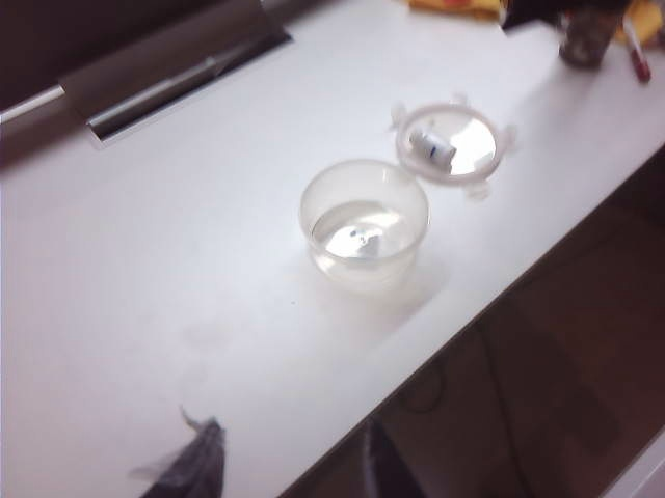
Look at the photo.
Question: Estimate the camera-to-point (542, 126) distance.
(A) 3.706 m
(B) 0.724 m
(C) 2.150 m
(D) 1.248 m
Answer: B

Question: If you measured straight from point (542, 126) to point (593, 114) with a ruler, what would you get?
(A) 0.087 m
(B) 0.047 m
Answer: A

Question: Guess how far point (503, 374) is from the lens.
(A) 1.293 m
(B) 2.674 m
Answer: A

